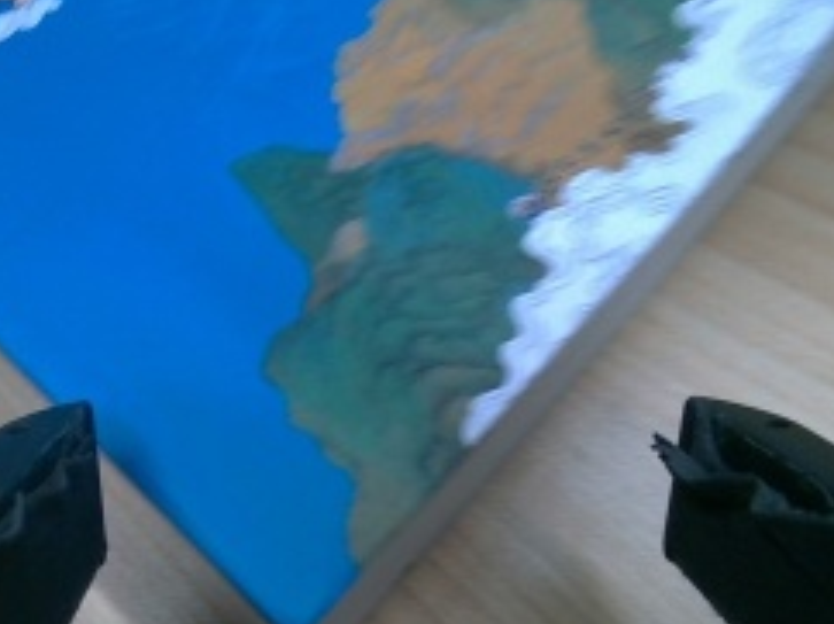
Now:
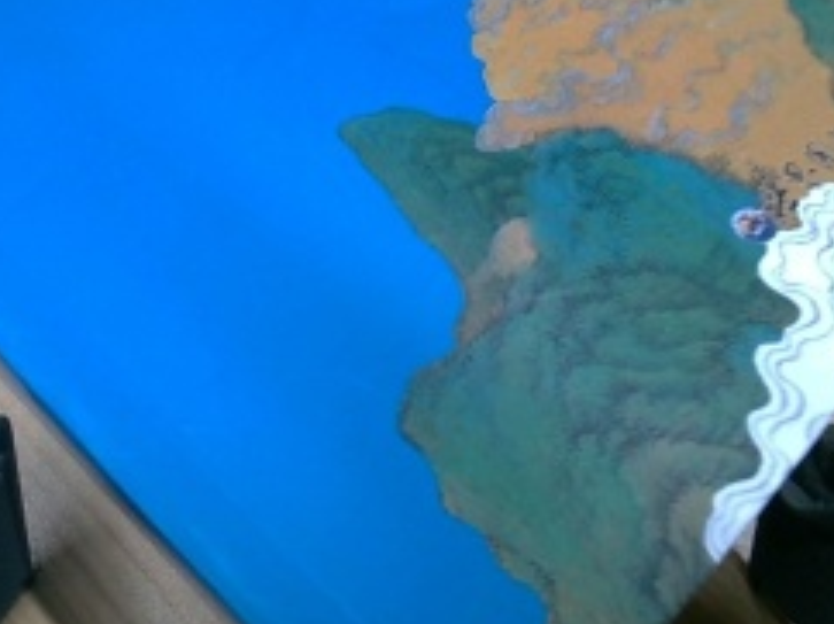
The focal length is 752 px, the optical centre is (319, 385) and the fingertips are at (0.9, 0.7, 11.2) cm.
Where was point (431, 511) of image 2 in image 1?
[280, 426]
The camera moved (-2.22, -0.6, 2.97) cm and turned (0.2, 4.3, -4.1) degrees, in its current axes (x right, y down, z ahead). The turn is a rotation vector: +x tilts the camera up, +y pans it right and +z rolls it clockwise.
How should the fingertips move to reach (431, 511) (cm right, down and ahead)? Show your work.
In image 1: (280, 426)
Lens distortion: small
Corrected for the turn = (280, 426) rotated by (-0.2, -4.3, 4.1) degrees = (220, 424)
Disparity in x = 220 - 431 = -211 px
Pixels from centre = 220 - 319 = -99 px
Depth = (focal length * move right - pixels from centre * move ahead) / disparity = (752 * (-2.22) - (-99) * 2.97) / (-211) = (-1669.44 - (-294.03)) / (-211) = -1375.41 / (-211) = 6.5 cm
Right of the camera = (x - centre x) * depth / focal length = (431 - 319) * 6.5 / 752 = 1.0 cm
Down from the camera = (y - centre y) * depth / focal length = (511 - 385) * 6.5 / 752 = 1.1 cm
Offset = (right, down, depth) - fingertips = (1.0, 1.1, 6.5) - (0.9, 0.7, 11.2) = (0.1, 0.4, -4.7) cm
Between the fingers? maybe
